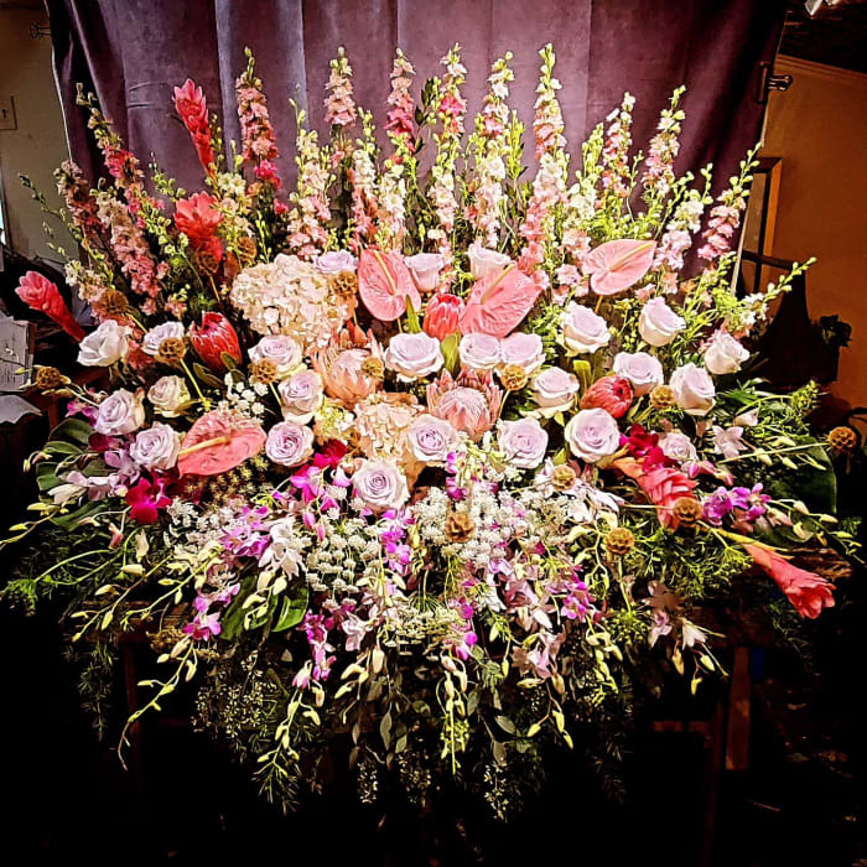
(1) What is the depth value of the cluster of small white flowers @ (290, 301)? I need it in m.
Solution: 1.482
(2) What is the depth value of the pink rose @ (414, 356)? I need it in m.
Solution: 1.462
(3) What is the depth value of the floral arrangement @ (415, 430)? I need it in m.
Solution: 1.438
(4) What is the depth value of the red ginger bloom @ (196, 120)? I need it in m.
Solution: 1.557
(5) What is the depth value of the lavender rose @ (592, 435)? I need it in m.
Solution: 1.458
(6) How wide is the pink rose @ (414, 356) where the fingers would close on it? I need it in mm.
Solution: 69
